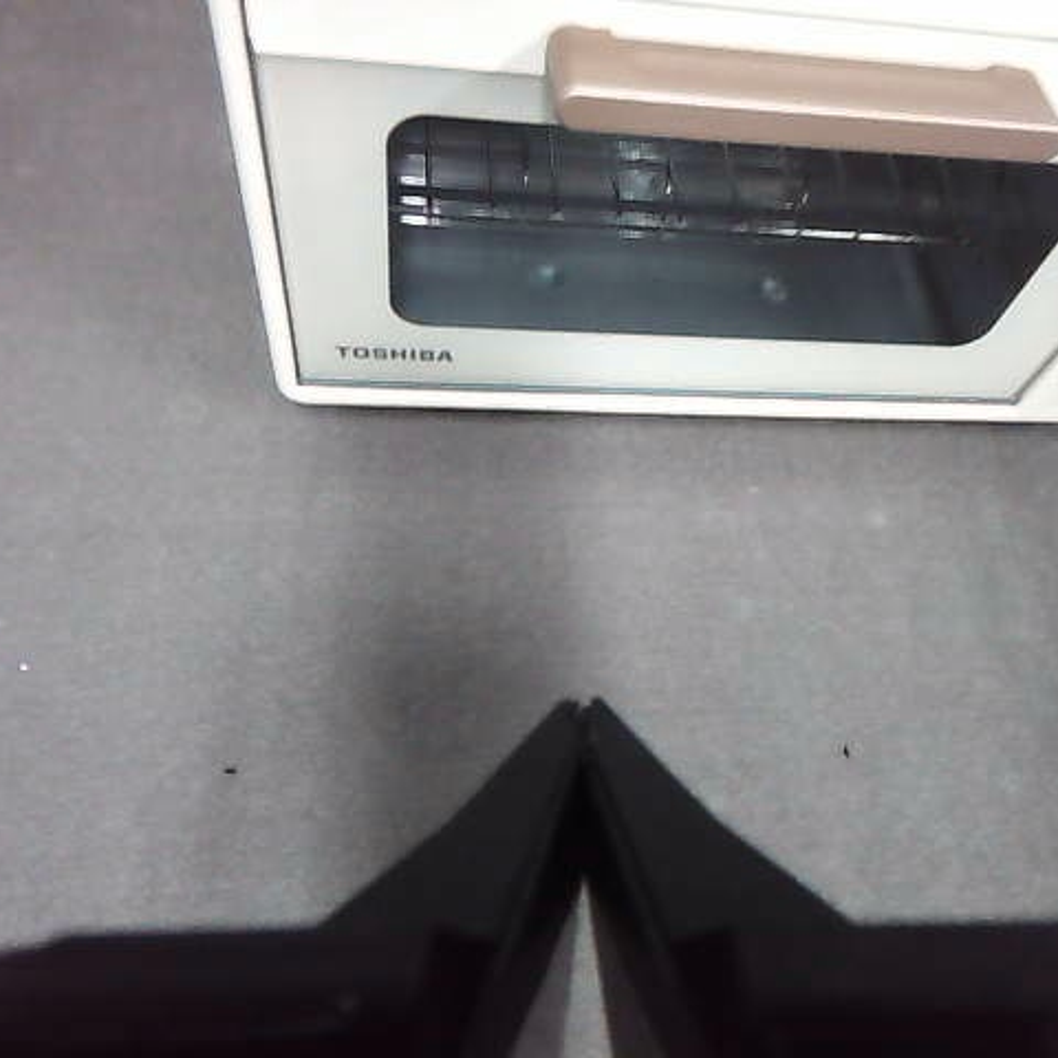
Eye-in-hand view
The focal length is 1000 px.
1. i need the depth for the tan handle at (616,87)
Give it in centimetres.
23.9 centimetres.
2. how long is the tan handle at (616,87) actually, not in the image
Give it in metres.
0.132 metres.
